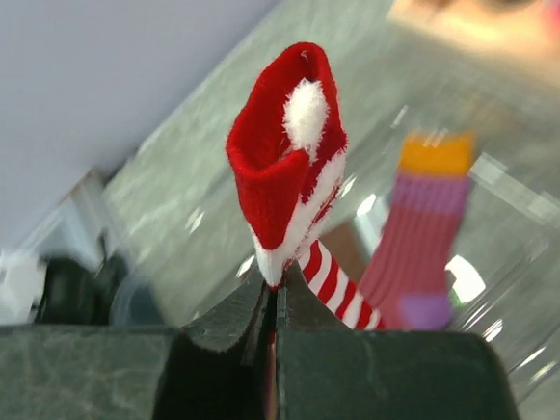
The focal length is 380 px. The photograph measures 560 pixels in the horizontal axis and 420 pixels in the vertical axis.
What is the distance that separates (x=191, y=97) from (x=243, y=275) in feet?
1.116

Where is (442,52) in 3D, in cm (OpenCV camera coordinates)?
(18.2, -17.6, 41.6)

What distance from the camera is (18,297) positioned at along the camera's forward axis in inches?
13.78

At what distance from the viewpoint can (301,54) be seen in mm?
105

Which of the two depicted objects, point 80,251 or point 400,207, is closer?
point 400,207

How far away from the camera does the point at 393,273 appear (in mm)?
361

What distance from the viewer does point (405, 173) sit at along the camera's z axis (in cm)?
39.7

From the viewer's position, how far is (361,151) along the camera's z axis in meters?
0.446

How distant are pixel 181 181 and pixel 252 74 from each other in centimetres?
19.7

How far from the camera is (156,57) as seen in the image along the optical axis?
60.9 cm

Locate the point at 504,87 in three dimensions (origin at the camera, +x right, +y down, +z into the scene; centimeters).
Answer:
(23.1, -12.6, 38.0)

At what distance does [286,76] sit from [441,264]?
0.302 meters

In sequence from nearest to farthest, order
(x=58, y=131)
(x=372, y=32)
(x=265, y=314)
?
(x=265, y=314), (x=372, y=32), (x=58, y=131)

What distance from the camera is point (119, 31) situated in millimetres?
559

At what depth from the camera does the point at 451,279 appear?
1.141ft

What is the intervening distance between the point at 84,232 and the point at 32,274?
0.259 m

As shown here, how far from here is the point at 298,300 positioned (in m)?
0.094

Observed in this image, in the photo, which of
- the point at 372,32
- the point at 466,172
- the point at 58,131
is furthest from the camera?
the point at 58,131

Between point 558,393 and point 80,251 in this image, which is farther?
point 80,251

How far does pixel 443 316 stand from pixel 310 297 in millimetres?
281

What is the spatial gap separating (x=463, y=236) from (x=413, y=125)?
14.3cm

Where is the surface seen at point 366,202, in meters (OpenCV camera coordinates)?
(0.096, -0.008, 0.416)

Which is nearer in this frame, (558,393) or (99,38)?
(558,393)
